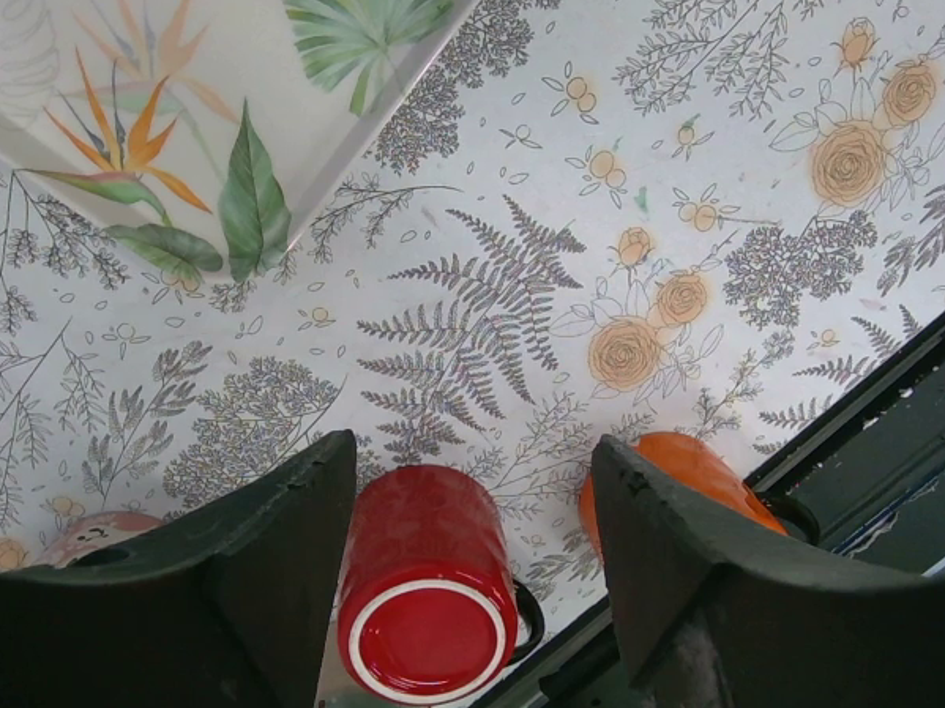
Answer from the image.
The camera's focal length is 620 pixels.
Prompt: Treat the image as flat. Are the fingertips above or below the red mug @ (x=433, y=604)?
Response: The fingertips appear above the red mug @ (x=433, y=604) in the image.

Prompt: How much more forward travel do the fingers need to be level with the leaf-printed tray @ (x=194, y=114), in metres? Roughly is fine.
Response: The remaining forward travel before the fingers are even with the leaf-printed tray @ (x=194, y=114) is 0.17 metres.

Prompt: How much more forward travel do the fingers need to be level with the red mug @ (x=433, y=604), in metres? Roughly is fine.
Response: The remaining forward travel before the fingers are even with the red mug @ (x=433, y=604) is 0.01 metres.

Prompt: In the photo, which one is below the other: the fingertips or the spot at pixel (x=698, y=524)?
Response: In the photo, the spot at pixel (x=698, y=524) is below the fingertips.

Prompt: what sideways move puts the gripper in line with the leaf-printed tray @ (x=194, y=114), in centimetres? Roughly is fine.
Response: The sideways correction needed to align the end effector with the leaf-printed tray @ (x=194, y=114) is 12 centimetres left.

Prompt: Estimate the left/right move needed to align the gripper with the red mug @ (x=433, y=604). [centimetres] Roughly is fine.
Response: I need to move sideways to line up with the red mug @ (x=433, y=604), and the move is 2 centimetres left.

